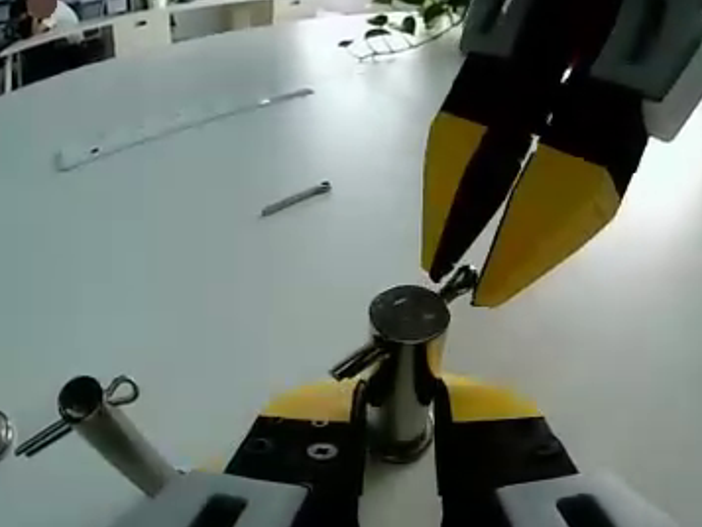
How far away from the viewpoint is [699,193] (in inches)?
10.60

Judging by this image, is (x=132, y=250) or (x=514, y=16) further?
(x=132, y=250)

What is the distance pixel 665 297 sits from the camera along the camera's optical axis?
0.597 feet

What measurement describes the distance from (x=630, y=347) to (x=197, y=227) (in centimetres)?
24.5

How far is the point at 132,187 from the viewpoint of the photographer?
0.921ft

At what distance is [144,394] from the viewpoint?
0.15 meters

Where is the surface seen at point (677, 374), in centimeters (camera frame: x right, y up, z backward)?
(14.5, -5.9, -14.3)

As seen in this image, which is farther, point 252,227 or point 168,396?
point 252,227

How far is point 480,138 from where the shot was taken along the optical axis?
0.11 metres

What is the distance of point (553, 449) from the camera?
7.2 centimetres

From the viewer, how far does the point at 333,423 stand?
0.303ft

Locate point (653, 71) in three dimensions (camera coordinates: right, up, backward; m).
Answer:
(0.075, 0.045, -0.075)

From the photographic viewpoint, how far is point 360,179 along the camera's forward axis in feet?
0.94

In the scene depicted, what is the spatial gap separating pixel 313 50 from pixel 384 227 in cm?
56.2

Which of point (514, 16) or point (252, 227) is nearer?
point (514, 16)

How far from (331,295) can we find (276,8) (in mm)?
3349

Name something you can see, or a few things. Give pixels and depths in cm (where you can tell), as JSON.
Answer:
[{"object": "thin cotter pin", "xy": [455, 286]}, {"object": "loose cotter pin", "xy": [293, 199], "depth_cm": 26.3}, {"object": "upright metal pin", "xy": [406, 366], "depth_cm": 10.2}]

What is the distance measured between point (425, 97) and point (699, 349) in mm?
383
